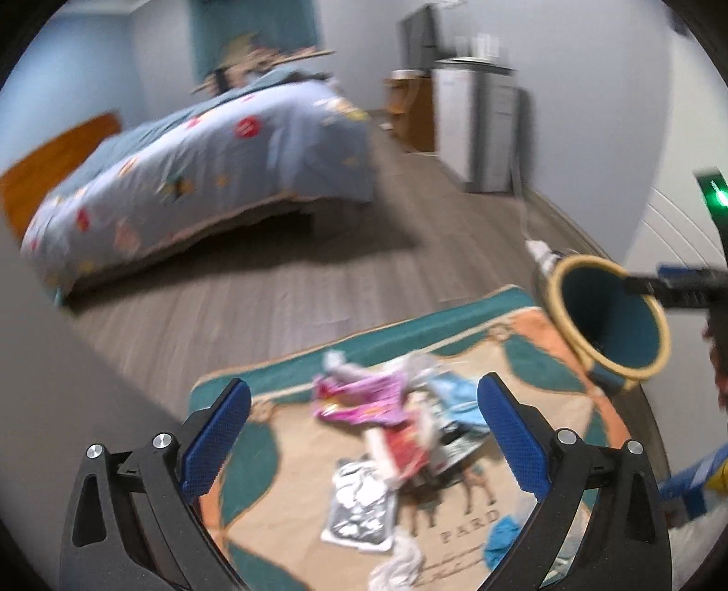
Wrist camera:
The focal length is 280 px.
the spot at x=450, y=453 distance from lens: 23.8 centimeters
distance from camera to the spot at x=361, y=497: 21.9 centimeters
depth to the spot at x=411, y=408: 24.9 centimeters
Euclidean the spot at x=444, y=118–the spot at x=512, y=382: 125.9 centimeters
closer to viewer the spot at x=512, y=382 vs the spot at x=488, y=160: the spot at x=512, y=382
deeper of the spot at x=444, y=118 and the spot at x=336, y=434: the spot at x=444, y=118
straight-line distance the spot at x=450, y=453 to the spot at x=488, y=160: 115.6 centimeters
